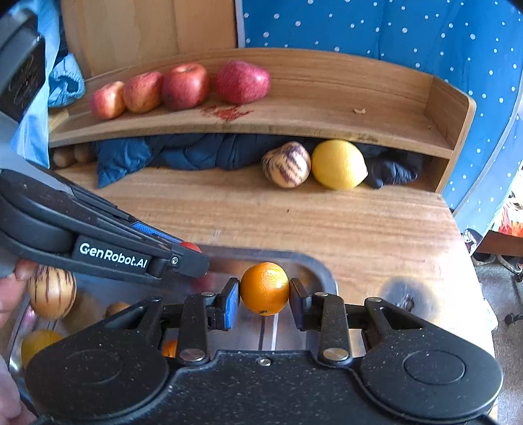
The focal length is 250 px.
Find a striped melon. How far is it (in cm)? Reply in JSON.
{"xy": [286, 165], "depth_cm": 23.7}
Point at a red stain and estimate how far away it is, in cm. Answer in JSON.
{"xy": [227, 114], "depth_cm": 26.3}
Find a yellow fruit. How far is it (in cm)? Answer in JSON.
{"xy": [338, 164], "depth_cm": 23.6}
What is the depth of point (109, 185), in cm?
28.9
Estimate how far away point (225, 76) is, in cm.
24.6
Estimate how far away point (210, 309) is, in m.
0.097
